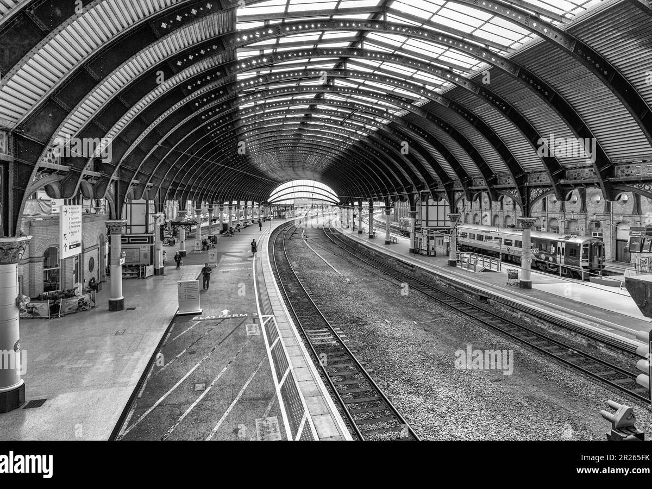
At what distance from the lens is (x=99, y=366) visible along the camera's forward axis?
11399 mm

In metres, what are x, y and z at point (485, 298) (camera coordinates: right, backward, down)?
(8.90, -21.47, 3.02)

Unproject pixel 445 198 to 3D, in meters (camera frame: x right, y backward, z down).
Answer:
(10.32, -33.28, -4.02)

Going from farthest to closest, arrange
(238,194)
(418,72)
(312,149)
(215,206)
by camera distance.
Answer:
1. (238,194)
2. (215,206)
3. (312,149)
4. (418,72)

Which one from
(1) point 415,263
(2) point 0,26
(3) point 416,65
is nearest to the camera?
(2) point 0,26

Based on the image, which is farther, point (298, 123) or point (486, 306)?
point (298, 123)

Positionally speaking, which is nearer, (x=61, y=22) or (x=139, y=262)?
(x=61, y=22)

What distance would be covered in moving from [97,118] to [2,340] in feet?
28.5

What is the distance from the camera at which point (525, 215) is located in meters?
22.9

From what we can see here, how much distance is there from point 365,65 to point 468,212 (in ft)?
108

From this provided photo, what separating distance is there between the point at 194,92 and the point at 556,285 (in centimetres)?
2253

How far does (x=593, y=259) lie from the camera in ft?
83.1

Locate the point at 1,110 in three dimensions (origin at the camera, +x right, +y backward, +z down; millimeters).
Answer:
(-8214, -9665, -3388)

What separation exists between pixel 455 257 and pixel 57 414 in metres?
28.1

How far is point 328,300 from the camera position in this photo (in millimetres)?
21657

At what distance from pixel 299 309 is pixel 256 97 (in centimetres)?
1360

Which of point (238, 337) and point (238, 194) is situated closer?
point (238, 337)

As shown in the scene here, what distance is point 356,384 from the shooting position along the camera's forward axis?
1128cm

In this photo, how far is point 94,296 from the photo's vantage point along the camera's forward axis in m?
19.0

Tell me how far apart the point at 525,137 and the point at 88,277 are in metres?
24.3

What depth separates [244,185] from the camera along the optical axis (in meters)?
79.1

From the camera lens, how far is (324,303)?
21.1m

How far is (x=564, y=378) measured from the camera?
11.6 meters
